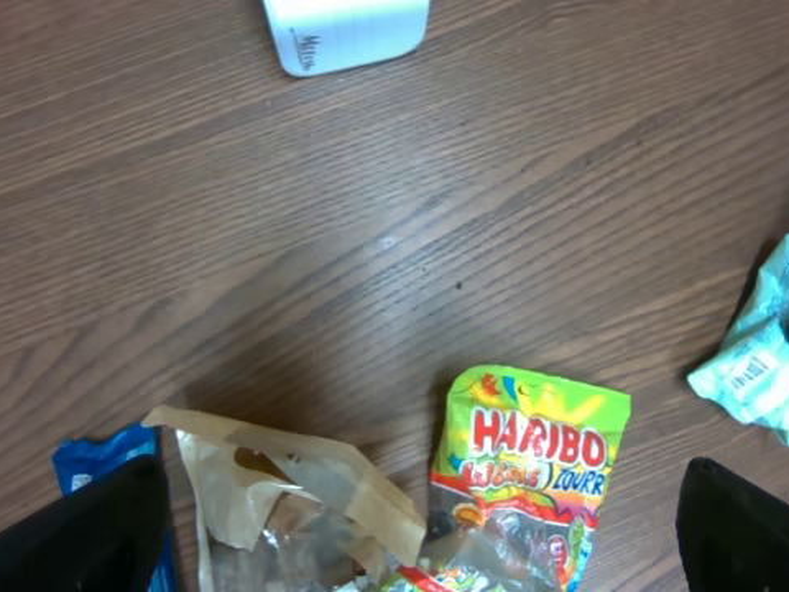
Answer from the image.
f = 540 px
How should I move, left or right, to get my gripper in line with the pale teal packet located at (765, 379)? right
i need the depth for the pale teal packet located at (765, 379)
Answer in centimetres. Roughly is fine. 34
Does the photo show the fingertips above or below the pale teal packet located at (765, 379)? below
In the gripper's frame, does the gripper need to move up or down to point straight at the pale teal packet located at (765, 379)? down
